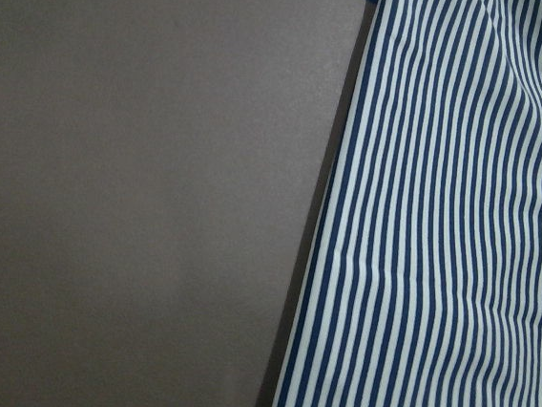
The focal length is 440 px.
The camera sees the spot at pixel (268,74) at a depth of 7.7 inches.
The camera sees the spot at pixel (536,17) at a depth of 10.9 inches.
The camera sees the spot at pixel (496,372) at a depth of 7.8 inches.
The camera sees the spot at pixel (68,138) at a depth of 6.3 inches.
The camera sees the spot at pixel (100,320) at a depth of 5.9 inches.
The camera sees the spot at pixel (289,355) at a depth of 6.7 inches.
